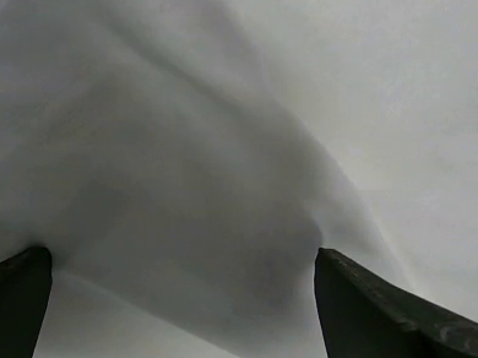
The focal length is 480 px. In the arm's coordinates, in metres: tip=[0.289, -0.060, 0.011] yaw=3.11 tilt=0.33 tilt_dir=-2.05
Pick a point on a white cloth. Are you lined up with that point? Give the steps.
White cloth: at (186, 96)
Where the gripper would land: (184, 253)
Error right in the image ≈ 0.001 m
Error up in the image ≈ 0.052 m
Image right, in the arm's axes = (cos(yaw), sin(yaw)) = (cos(3.11), sin(3.11)) = (-1.000, 0.032)
Image up, in the arm's axes = (-sin(yaw), cos(yaw)) = (-0.032, -1.000)
Move = error right × image right + error up × image up = 0.001 × (-1.000, 0.032) + 0.052 × (-0.032, -1.000) = (-0.003, -0.052) m
Goal = tip + move = (0.289, -0.060) + (-0.003, -0.052) = (0.286, -0.112) m
Length of the move = √((-0.003)² + (-0.052)²) = 0.052 m
Lined up (within 0.02 m)? 0.052 ≥ 0.02, so no
